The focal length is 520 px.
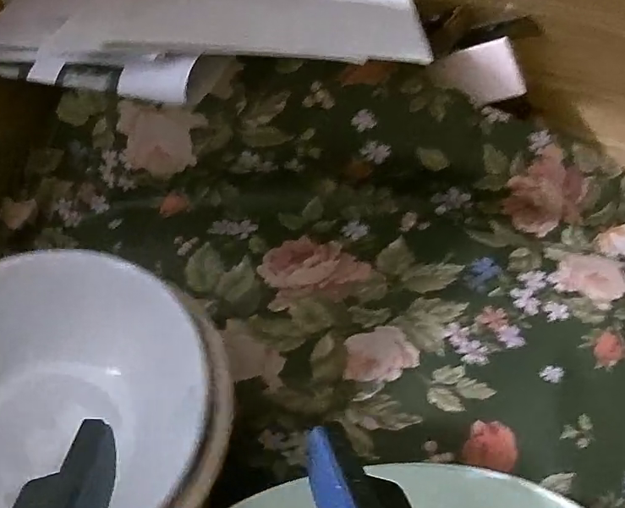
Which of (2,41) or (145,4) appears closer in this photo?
(145,4)

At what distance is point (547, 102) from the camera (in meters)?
0.330

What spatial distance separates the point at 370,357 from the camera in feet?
0.788

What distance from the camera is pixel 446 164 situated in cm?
27.9

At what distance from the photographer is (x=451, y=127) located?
0.268 metres

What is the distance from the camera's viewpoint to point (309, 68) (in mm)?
259

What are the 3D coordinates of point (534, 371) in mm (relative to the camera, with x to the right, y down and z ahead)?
(107, 51, 226)

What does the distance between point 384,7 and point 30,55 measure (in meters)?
0.201

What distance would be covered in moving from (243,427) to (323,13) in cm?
20.0

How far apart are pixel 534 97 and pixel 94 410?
0.333 meters

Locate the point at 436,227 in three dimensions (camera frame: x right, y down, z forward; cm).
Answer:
(7.4, -1.6, 30.4)

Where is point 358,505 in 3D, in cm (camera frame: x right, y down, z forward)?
(1.0, 4.5, 8.7)

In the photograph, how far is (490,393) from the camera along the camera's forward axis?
22.1cm

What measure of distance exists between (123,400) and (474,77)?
0.805ft

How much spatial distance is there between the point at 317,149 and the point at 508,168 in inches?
4.27

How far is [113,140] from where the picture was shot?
310mm

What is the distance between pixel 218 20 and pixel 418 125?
11.4 centimetres

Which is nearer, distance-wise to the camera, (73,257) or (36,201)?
(73,257)

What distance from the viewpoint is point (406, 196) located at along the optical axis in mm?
317

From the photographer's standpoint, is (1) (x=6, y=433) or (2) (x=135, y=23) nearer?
(1) (x=6, y=433)

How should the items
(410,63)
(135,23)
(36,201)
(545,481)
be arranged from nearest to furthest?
(545,481) < (135,23) < (410,63) < (36,201)

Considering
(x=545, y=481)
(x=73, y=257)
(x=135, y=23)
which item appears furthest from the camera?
(x=135, y=23)

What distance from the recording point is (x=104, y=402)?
0.657 ft
